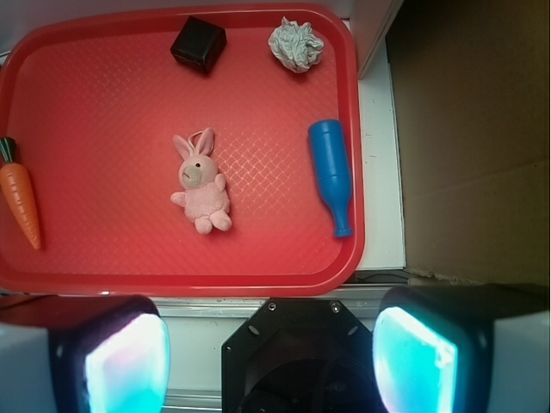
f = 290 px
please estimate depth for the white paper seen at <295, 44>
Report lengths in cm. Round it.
Estimated at 27 centimetres.
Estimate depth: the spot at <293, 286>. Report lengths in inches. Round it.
11 inches or so.
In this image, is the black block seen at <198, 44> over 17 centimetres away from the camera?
yes
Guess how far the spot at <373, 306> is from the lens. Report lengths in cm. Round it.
It's roughly 28 centimetres from the lens.
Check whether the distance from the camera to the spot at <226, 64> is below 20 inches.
yes
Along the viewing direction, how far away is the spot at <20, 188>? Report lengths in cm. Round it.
That's 28 centimetres.
